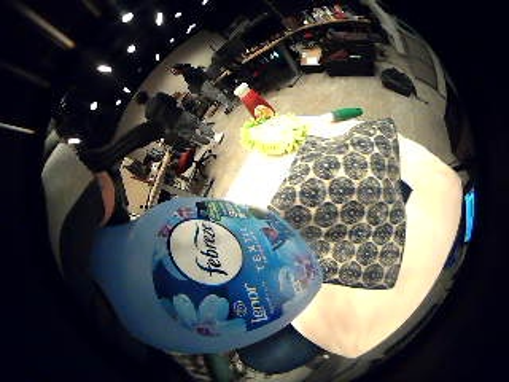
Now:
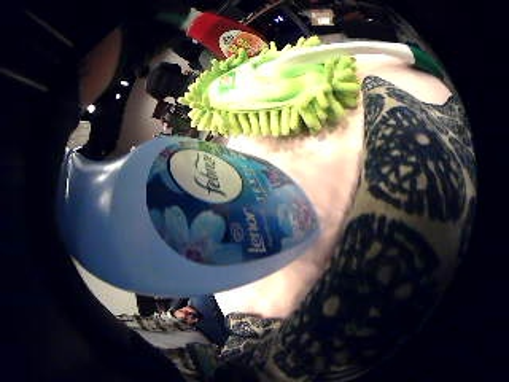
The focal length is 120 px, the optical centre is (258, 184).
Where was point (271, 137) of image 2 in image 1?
[273, 156]
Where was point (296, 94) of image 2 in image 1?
[282, 143]
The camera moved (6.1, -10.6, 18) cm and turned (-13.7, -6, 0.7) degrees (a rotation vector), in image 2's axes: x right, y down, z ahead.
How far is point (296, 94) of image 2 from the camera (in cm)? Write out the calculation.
Match in image 1: (282, 143)
Lens distortion: too large to triangulate
Estimated depth ≈ 7.2 cm
